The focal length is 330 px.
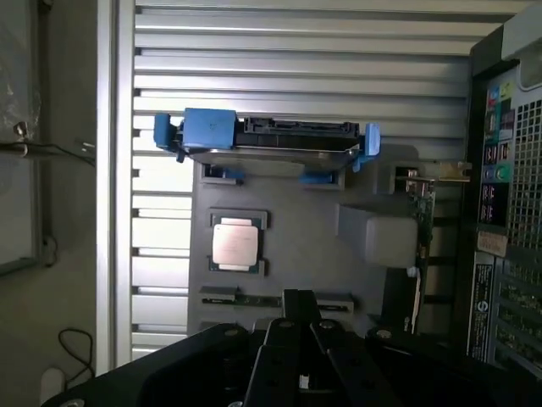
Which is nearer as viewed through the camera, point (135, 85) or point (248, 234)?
point (248, 234)

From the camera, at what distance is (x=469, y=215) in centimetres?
31.1

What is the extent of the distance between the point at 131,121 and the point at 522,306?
1.291 feet

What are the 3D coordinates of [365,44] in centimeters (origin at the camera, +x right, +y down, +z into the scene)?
(9.3, -16.0, 32.5)

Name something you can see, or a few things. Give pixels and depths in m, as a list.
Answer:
- ram [240,300]: 0.325 m

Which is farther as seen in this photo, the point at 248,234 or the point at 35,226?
the point at 35,226

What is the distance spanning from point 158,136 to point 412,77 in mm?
267

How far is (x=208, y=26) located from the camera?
0.330 m

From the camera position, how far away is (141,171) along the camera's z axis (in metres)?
0.338

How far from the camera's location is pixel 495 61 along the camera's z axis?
271 mm

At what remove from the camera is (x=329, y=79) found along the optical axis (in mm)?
328

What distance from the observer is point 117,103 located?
33.6 centimetres

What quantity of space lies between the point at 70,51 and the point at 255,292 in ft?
4.160

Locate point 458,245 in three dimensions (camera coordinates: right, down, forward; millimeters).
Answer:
(182, 37, 319)

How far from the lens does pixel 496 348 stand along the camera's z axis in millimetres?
302

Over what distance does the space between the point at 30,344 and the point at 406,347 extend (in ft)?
5.101

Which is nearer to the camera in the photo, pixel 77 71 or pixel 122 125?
pixel 122 125

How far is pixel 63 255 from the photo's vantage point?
3.968 ft
